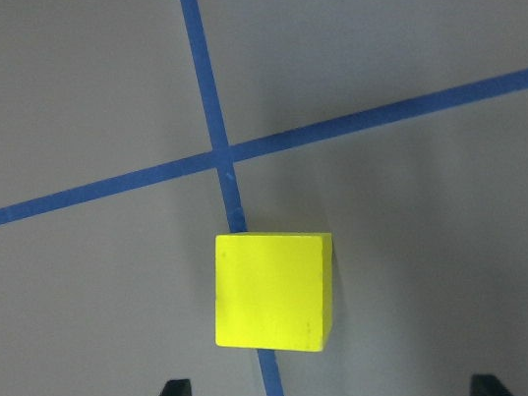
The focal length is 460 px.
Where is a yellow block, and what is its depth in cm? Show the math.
Pixel: (273, 276)
Opposite edges: (273, 233), (273, 348)
Apparent size = 348 − 233 = 115 px
True size ≈ 5.1 cm
Distance = focal length × true size ÷ apparent size = 460 × 5.1 ÷ 115 = 20.4 cm
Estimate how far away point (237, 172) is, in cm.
25.8
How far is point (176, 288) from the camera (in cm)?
26.4
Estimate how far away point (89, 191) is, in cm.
27.3
